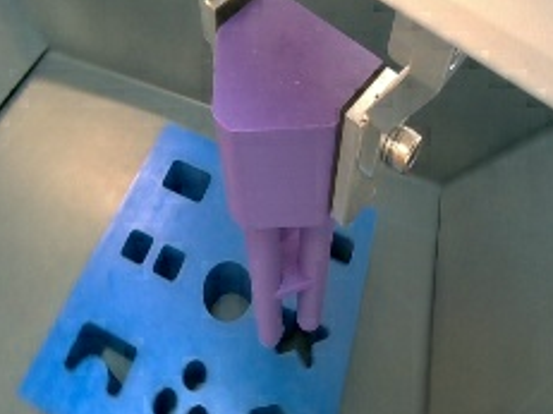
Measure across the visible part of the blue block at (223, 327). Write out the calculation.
True size ~ 22.4 cm
Opposite edges: (93, 257), (341, 391)
Apparent size = sqrt((341 - 93)**2 + (391 - 257)**2) = 282 px
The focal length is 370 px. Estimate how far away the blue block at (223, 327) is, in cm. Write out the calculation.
Depth = focal length * true size / apparent size = 370 * 22.4 / 282 = 29.4 cm
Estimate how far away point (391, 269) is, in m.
0.387
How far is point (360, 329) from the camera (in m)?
0.358
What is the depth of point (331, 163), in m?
0.121
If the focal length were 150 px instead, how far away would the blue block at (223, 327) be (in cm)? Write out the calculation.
Depth = focal length * true size / apparent size = 150 * 22.4 / 282 = 11.9 cm
